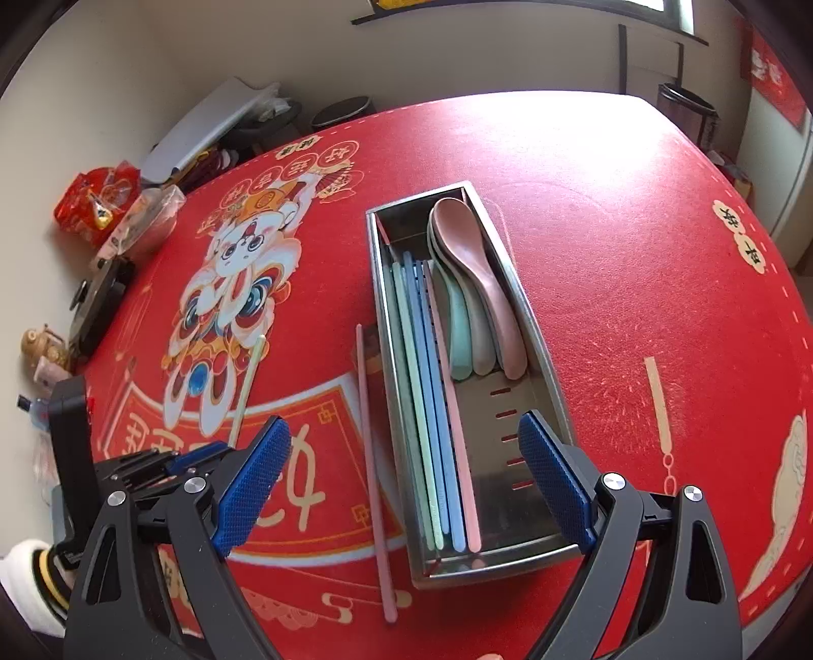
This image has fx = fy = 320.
(1) Does the metal tray fit in 200 mm of space side to side? Write 1 for yes and 0 for no.
Solution: 1
(2) I'm wondering how far the slim pink plastic chopstick located at (464, 475) is from the metal tray located at (521, 534). Use a full sentence.
Solution: The straight-line distance between the metal tray located at (521, 534) and the slim pink plastic chopstick located at (464, 475) is 54 mm.
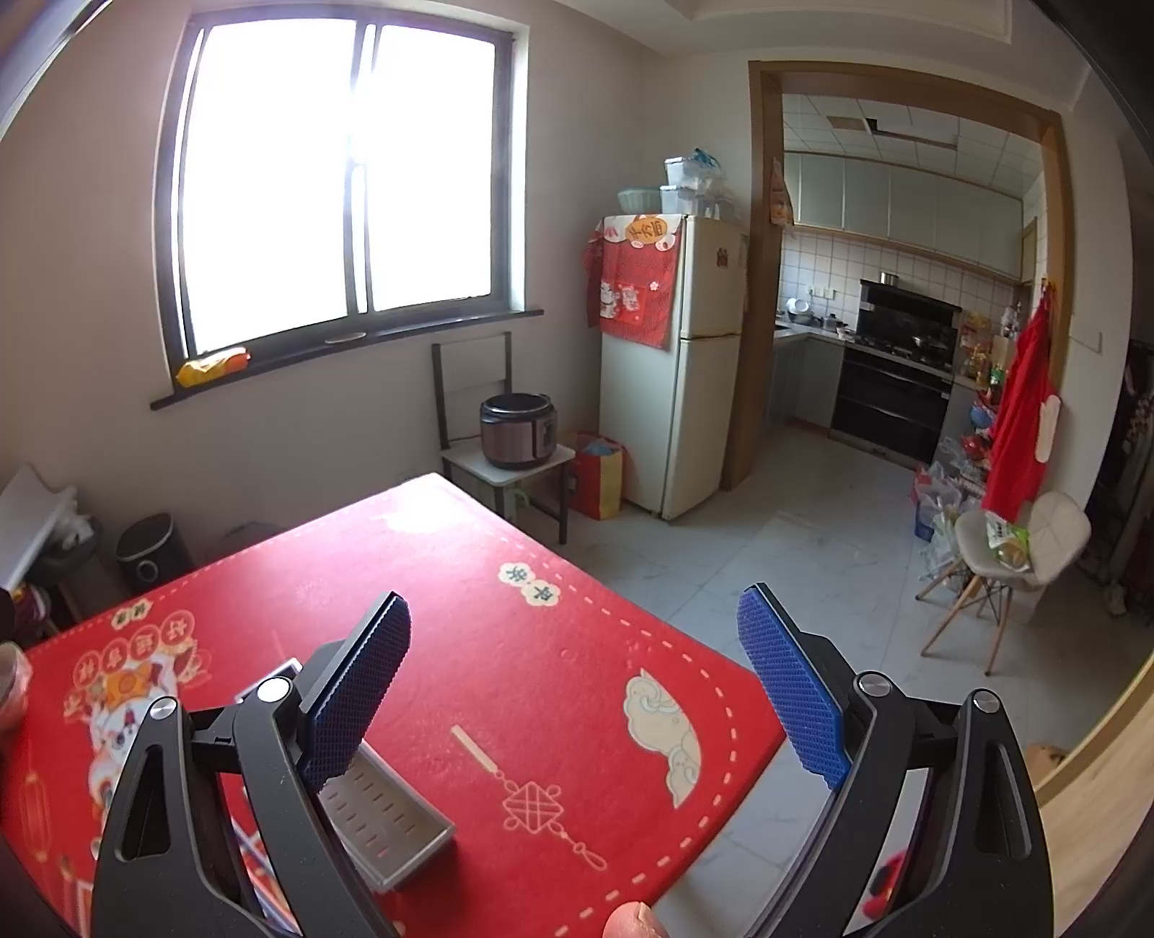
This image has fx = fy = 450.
(3) Does the rice cooker fit in 500 mm of space side to side? Write 1 for yes and 0 for no.
Solution: 1
(4) I'm wondering how far the rice cooker located at (518, 425) is from the fridge located at (667, 402). Use a full sentence.
Solution: The straight-line distance between the fridge located at (667, 402) and the rice cooker located at (518, 425) is 680 mm.
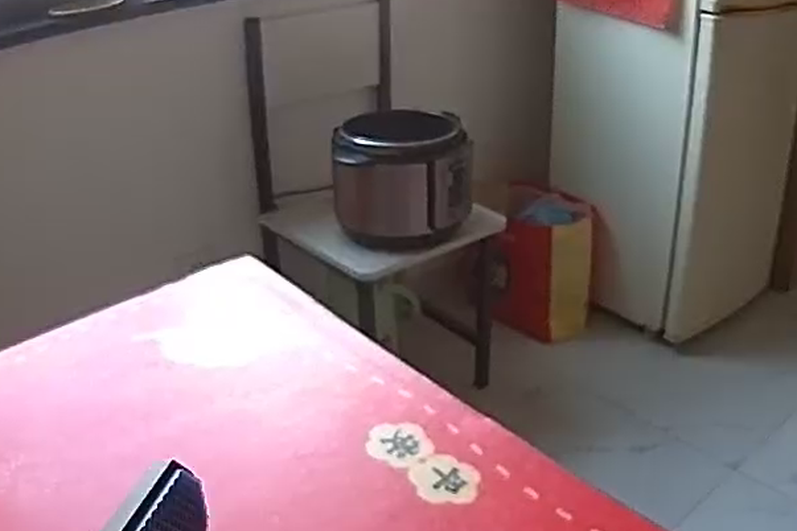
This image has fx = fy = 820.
(5) I'm wondering how far the rice cooker located at (405, 168) is from the fridge located at (669, 132). Use a full sentence.
Solution: The straight-line distance between the fridge located at (669, 132) and the rice cooker located at (405, 168) is 677 mm.
